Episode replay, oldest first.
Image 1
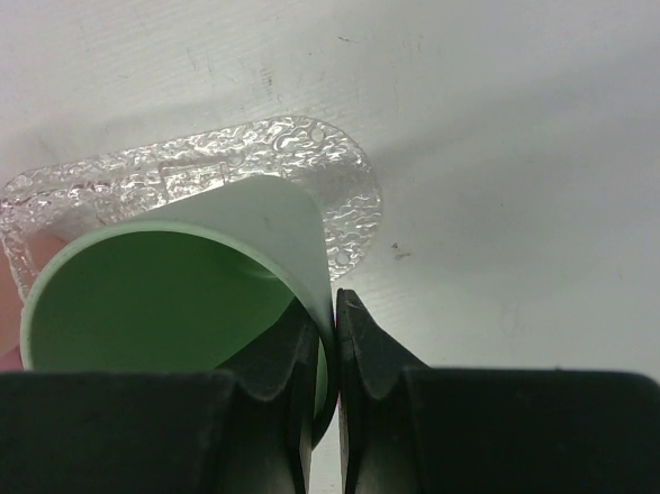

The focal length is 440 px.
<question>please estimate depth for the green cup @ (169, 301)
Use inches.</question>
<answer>6.9 inches</answer>
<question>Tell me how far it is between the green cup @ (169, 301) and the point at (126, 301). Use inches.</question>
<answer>0.9 inches</answer>
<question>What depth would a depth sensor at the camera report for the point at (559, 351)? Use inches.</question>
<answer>11.8 inches</answer>
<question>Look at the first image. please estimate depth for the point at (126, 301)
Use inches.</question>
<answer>6.1 inches</answer>
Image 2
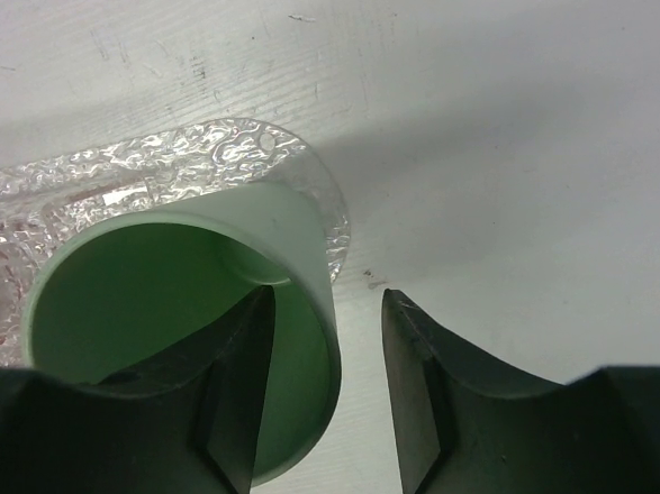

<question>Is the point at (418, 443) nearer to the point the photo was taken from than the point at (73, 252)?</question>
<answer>Yes</answer>
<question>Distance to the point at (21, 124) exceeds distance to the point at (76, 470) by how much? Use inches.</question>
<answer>7.4 inches</answer>
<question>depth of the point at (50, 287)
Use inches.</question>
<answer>4.6 inches</answer>
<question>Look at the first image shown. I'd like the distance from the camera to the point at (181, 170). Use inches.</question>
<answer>11.9 inches</answer>
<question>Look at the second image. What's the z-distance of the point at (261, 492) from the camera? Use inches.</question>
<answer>11.9 inches</answer>
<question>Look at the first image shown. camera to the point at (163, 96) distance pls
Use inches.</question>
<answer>11.5 inches</answer>
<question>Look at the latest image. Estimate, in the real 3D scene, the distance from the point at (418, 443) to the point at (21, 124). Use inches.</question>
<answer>9.9 inches</answer>
